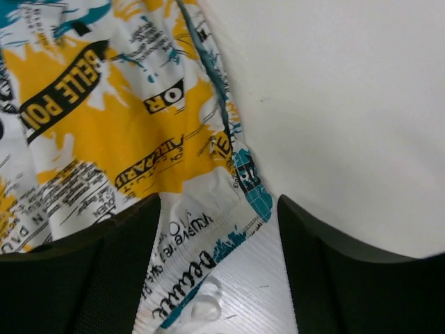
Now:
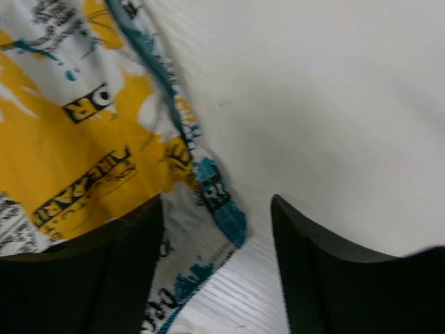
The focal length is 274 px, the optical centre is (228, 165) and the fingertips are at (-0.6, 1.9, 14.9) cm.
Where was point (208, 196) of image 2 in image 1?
[242, 179]
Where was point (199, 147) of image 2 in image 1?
[238, 141]
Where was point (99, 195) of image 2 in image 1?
[158, 170]
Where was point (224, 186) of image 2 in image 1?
[255, 172]
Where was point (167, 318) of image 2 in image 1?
[203, 276]
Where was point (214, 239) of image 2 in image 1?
[246, 213]
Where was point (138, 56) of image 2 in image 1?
[205, 68]
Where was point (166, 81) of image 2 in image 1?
[221, 89]
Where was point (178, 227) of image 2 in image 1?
[217, 203]
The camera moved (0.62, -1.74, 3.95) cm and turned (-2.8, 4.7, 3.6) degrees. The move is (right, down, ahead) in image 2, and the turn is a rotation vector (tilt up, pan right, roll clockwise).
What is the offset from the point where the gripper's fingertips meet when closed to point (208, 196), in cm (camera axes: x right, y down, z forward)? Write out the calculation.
In image 1: (242, 179)
Lens distortion: small
Corrected for the turn = (242, 179) rotated by (2.8, -4.7, -3.6) degrees = (220, 165)
Disparity in y = 165 − 196 = -31 px
Pixels from centre = 165 − 165 = 0 px
Depth = (focal length × move down − pixels from centre × move ahead) ÷ disparity = (274 × (-1.74) − 0 × 3.95) ÷ (-31) = (-476.76 − 0) ÷ (-31) = -476.76 ÷ (-31) = 15.4 cm
Right of the camera = (x − centre x) × depth ÷ focal length = (208 − 228) × 15.4 ÷ 274 = -1.1 cm
Down from the camera = (y − centre y) × depth ÷ focal length = (196 − 165) × 15.4 ÷ 274 = 1.7 cm
Offset = (right, down, depth) − fingertips = (-1.1, 1.7, 15.4) − (-0.6, 1.9, 14.9) = (-0.5, -0.2, 0.5) cm
If I closed now, would that point be between the fingertips? yes
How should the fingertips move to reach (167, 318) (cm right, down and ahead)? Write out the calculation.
In image 1: (203, 276)
Lens distortion: small
Corrected for the turn = (203, 276) rotated by (2.8, -4.7, -3.6) degrees = (187, 264)
Disparity in y = 264 − 318 = -54 px
Pixels from centre = 264 − 165 = 99 px
Depth = (focal length × move down − pixels from centre × move ahead) ÷ disparity = (274 × (-1.74) − 99 × 3.95) ÷ (-54) = (-476.76 − 391.05) ÷ (-54) = -867.81 ÷ (-54) = 16.1 cm
Right of the camera ≈ -3.7 cm
Down from the camera ≈ 9.1 cm
Offset = (right, down, depth) − fingertips = (-3.7, 9.1, 16.1) − (-0.6, 1.9, 14.9) = (-3.1, 7.2, 1.2) cm
If I closed now, would that point be between the fingertips? no
